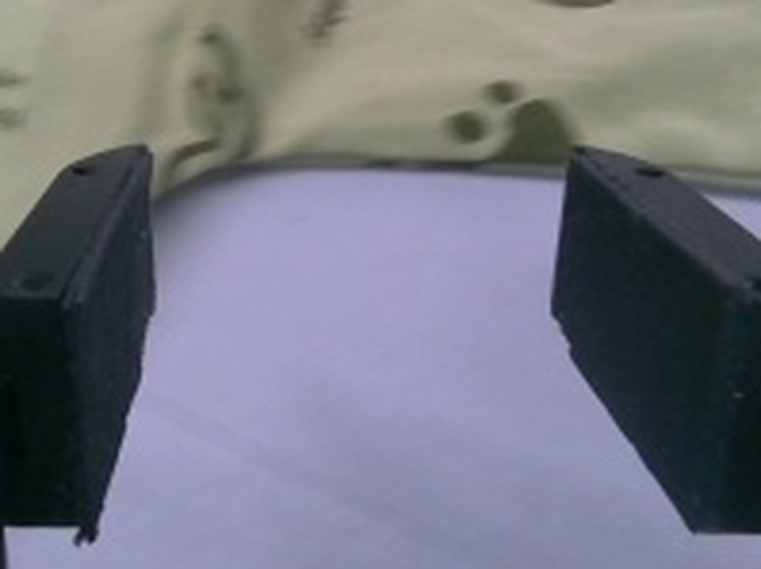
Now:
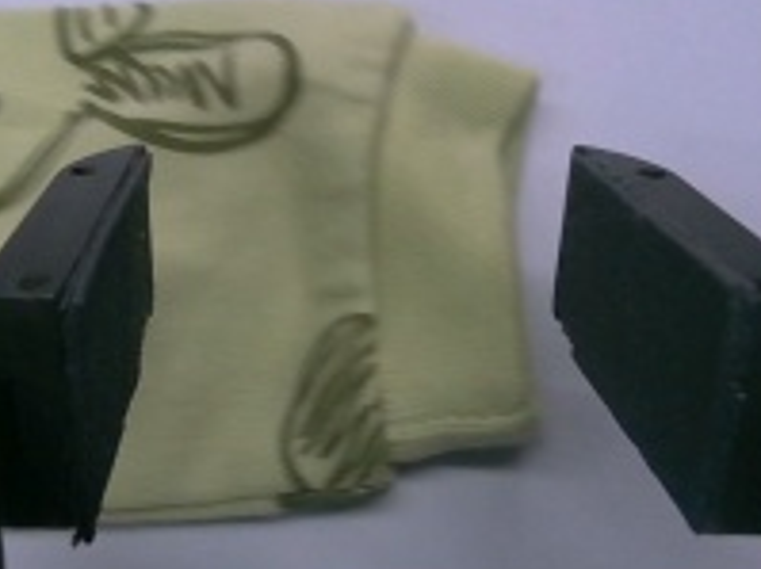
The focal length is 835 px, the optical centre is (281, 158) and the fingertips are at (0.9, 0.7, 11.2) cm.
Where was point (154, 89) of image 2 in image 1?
out of view
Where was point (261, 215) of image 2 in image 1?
out of view
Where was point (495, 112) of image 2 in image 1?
out of view
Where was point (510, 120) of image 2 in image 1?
out of view
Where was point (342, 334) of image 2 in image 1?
out of view
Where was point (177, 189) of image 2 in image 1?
[749, 2]
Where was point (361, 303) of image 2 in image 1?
out of view
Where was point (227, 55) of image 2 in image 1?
out of view
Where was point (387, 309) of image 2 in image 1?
out of view
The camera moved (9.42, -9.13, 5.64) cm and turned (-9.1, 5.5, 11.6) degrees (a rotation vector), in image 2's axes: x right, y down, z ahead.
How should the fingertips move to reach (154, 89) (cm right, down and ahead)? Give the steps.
In image 1: out of view, so can't triangulate
Depth by eye ≈ 14.2 cm
Right of the camera = (x - centre x) * depth / focal length = (154 - 281) * 14.2 / 835 = -2.2 cm
Down from the camera = (y - centre y) * depth / focal length = (89 - 158) * 14.2 / 835 = -1.2 cm
Offset = (right, down, depth) - fingertips = (-2.2, -1.2, 14.2) - (0.9, 0.7, 11.2) = (-3.1, -1.9, 3.0) cm
Would closing now pinch that exact spot? no
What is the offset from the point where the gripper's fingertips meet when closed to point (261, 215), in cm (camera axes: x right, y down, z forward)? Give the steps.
In image 1: out of view, so can't triangulate
Depth by eye ≈ 12.9 cm
Right of the camera = (x - centre x) * depth / focal length = (261 - 281) * 12.9 / 835 = -0.3 cm
Down from the camera = (y - centre y) * depth / focal length = (215 - 158) * 12.9 / 835 = 0.9 cm
Offset = (right, down, depth) - fingertips = (-0.3, 0.9, 12.9) - (0.9, 0.7, 11.2) = (-1.2, 0.2, 1.7) cm
Would closing now pinch that exact spot? no
